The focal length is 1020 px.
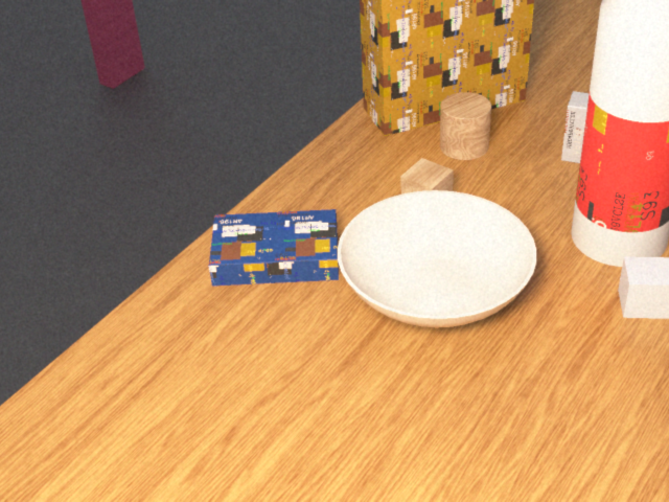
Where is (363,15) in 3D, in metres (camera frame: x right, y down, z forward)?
(0.030, -0.247, 1.066)

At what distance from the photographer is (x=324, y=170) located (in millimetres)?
1062

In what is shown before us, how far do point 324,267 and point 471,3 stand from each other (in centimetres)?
33.1

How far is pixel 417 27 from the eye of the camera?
1.036 meters

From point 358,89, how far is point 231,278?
5.311 ft

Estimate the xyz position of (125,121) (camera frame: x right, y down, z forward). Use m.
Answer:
(-0.496, -0.307, 2.420)

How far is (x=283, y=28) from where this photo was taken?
2.739 metres

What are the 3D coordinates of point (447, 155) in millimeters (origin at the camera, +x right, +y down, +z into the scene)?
(119, -100, 1069)

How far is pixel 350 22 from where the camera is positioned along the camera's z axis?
2748 mm

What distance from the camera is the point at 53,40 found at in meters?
2.753

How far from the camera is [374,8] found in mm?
1027

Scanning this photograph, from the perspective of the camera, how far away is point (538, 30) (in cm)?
126.9

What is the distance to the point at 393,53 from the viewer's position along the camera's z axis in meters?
1.045

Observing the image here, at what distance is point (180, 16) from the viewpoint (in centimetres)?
282.5

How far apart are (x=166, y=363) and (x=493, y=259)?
1.003ft

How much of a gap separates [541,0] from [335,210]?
1.765 ft

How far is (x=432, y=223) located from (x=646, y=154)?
0.680 feet
